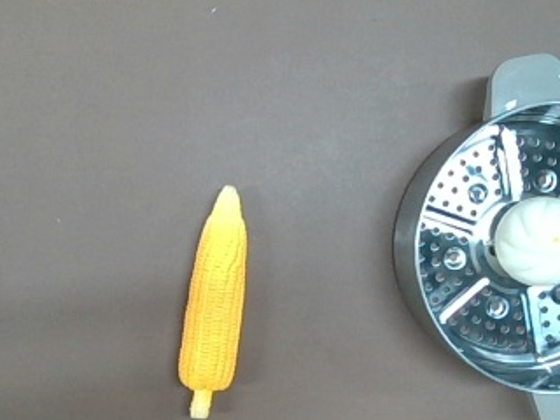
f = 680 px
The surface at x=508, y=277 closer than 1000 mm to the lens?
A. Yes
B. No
A.
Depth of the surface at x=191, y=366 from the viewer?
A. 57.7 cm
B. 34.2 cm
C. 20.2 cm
A.
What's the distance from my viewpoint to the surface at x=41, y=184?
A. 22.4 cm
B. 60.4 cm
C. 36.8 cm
B.
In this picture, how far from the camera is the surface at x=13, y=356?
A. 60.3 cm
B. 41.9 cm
A.
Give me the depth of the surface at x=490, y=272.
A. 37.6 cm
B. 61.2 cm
B.
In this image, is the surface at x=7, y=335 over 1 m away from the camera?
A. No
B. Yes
A.
